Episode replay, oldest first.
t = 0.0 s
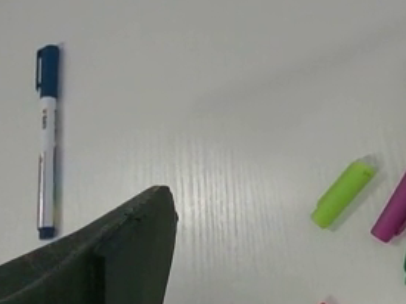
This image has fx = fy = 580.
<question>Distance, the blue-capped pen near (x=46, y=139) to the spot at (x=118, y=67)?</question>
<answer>7.0 cm</answer>
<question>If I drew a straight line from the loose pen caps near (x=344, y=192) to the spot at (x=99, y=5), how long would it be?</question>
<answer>23.9 cm</answer>
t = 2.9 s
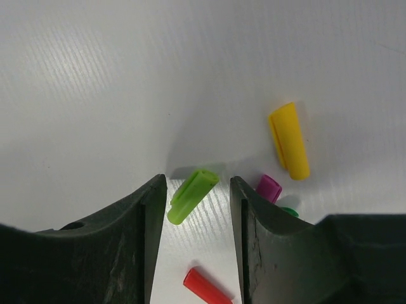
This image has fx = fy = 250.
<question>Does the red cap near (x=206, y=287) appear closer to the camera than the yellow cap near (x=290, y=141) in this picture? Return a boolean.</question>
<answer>false</answer>
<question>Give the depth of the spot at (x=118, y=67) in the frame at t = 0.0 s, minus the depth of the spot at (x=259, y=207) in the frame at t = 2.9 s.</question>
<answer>32.4 cm</answer>
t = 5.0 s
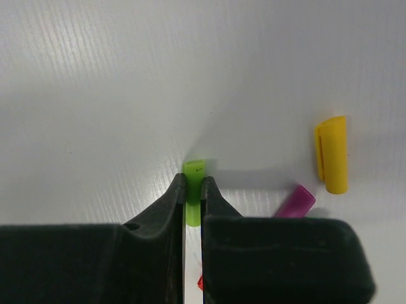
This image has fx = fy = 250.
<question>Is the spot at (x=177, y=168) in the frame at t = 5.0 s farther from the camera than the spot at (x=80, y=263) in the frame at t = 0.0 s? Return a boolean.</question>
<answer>true</answer>
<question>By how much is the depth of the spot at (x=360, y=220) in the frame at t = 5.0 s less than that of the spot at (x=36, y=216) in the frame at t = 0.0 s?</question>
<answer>27.6 cm</answer>
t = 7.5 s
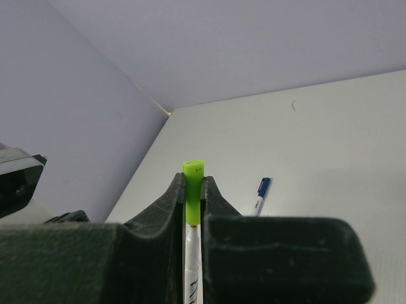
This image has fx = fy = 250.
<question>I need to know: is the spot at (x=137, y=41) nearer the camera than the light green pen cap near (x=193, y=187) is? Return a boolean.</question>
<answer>false</answer>
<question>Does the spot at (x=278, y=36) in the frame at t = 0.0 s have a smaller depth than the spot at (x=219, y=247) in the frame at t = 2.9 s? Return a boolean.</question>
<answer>false</answer>
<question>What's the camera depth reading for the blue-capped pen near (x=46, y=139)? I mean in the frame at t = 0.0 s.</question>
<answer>42.5 cm</answer>
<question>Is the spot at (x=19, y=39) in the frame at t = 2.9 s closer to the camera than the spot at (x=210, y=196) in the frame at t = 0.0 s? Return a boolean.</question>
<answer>true</answer>
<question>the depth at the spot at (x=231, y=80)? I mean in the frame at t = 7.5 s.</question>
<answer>66.4 cm</answer>
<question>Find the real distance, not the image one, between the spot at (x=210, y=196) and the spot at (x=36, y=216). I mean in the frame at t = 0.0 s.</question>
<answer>13.5 cm</answer>
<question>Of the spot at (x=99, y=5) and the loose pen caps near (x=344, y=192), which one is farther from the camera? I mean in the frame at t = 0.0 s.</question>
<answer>the spot at (x=99, y=5)</answer>
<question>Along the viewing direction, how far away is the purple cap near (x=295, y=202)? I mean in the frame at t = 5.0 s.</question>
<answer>14.0 cm</answer>
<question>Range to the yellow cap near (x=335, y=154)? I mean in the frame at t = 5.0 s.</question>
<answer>12.8 cm</answer>
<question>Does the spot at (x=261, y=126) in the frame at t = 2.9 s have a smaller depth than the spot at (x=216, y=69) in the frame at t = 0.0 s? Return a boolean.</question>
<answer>true</answer>
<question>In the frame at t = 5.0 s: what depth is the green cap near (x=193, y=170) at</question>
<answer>14.2 cm</answer>
